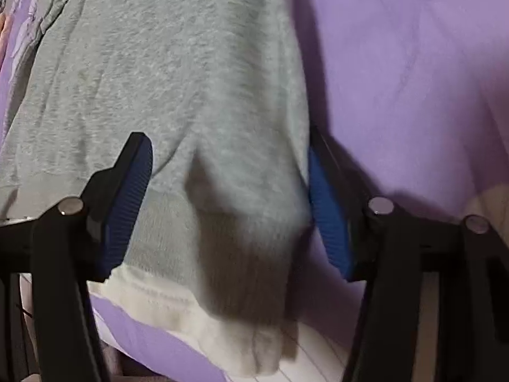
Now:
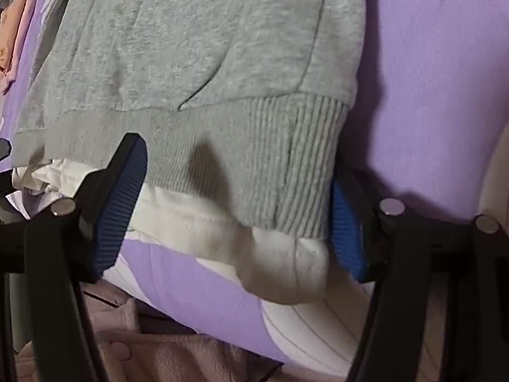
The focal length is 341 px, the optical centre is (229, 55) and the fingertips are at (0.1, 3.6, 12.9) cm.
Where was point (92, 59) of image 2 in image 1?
[59, 122]
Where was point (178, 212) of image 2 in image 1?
[141, 287]
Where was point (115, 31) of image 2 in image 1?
[79, 99]
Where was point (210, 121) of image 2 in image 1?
[173, 212]
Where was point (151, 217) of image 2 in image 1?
[117, 288]
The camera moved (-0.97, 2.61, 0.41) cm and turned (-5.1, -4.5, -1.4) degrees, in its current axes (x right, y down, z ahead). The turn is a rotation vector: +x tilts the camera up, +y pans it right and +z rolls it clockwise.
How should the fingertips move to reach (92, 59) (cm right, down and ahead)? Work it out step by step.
Match in image 1: (59, 122)
Lens distortion: too large to triangulate
Depth by eye ≈ 26.6 cm
Right of the camera ≈ -11.4 cm
Down from the camera ≈ 0.3 cm
Offset = (right, down, depth) - fingertips = (-11.4, 0.3, 26.6) - (0.1, 3.6, 12.9) = (-11.5, -3.3, 13.7) cm
If I closed now, would that point be between the fingertips? no
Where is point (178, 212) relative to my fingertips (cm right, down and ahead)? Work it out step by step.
Match in image 1: (141, 287)
Lens distortion: too large to triangulate
Depth by eye ≈ 12.7 cm
Right of the camera ≈ -2.1 cm
Down from the camera ≈ 6.4 cm
Offset = (right, down, depth) - fingertips = (-2.1, 6.4, 12.7) - (0.1, 3.6, 12.9) = (-2.2, 2.8, -0.2) cm
If I closed now, would that point be between the fingertips? no
